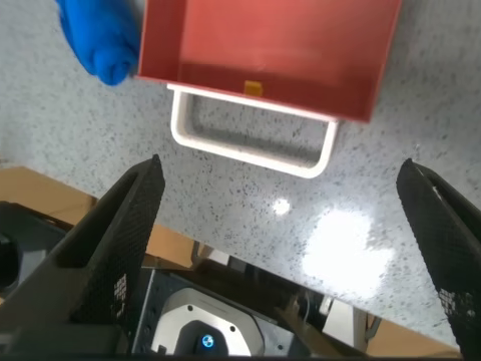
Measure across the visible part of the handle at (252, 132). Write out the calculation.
Real span ~ 14.9 cm
Edges: (171, 115), (332, 150)
Span in pixels = sqrt((332 - 171)**2 + (150 - 115)**2) = 165 px
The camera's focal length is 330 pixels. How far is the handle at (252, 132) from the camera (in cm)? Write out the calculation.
Depth = focal length * real span / span in pixels = 330 * 14.9 / 165 = 29.8 cm
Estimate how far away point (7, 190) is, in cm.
101.0
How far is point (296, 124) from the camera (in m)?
0.298
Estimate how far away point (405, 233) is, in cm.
28.1
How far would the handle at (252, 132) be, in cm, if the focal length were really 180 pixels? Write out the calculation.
Depth = focal length * real span / span in pixels = 180 * 14.9 / 165 = 16.3 cm
